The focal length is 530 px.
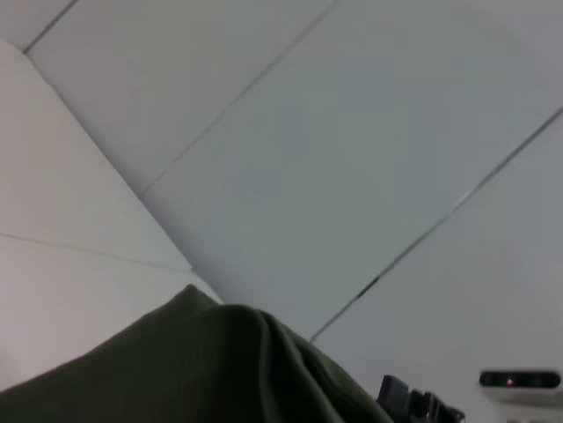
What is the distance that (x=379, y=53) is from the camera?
88.4cm

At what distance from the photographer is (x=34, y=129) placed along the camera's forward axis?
0.757 m

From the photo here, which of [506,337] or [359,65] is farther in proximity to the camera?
[359,65]

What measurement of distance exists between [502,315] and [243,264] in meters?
0.400

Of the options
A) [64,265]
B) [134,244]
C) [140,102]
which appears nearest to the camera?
[64,265]

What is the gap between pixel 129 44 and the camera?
3.327 feet

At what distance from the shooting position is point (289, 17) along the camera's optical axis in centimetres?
93.8

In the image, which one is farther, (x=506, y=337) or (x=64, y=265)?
(x=506, y=337)

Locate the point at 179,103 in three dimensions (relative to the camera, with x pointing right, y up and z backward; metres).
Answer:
(-0.173, 0.203, -0.972)

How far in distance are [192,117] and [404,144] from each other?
375 mm

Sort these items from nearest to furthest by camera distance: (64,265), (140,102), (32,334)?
(32,334) < (64,265) < (140,102)

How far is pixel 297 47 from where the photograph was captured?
0.926m

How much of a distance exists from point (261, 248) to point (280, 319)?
0.119 m

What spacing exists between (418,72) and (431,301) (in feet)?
1.185

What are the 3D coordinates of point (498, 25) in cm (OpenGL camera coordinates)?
(34.5, 29.5, -83.9)

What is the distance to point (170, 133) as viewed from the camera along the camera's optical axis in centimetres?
96.8

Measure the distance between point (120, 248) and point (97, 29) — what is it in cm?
55.9

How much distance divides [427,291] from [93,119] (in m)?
0.672

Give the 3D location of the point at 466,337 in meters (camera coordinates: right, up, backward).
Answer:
(0.274, -0.176, -0.777)

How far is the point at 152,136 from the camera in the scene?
97.6cm

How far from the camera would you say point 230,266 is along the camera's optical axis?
0.896 metres

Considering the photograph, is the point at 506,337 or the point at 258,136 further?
the point at 258,136

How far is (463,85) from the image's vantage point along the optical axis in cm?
83.8
